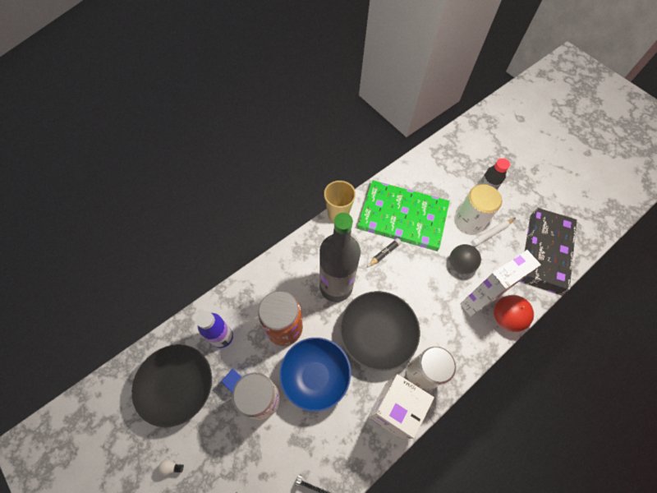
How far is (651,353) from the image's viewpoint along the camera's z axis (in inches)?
58.64

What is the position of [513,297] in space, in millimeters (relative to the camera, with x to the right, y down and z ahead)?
(383, 106, 825)

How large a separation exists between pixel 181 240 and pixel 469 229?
117.9cm

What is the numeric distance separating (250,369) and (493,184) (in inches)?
26.81

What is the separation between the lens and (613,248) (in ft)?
5.496

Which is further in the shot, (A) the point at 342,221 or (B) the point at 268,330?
(B) the point at 268,330

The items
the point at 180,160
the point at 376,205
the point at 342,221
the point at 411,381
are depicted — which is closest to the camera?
the point at 342,221

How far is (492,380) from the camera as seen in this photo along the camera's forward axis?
4.715 feet

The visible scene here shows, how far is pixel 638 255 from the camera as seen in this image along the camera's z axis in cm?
166.4

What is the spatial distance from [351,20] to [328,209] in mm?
1808

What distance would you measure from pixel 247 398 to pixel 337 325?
0.250 m

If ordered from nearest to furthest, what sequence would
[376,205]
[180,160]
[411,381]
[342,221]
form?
1. [342,221]
2. [411,381]
3. [376,205]
4. [180,160]

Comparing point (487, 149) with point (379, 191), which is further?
point (487, 149)

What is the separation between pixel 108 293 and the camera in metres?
1.547

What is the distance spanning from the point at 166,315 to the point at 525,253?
4.185ft

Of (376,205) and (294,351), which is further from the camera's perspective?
(376,205)

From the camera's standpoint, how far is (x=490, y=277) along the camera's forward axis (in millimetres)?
729

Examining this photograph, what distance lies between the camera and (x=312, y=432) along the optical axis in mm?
767

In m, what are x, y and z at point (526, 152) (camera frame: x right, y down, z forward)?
(0.530, -0.252, 1.070)

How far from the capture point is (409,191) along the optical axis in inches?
38.76

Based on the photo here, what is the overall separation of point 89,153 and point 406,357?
174.9 cm

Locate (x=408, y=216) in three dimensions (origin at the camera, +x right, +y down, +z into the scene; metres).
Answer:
(0.191, -0.072, 0.953)

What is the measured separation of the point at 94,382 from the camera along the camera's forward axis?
0.798 metres
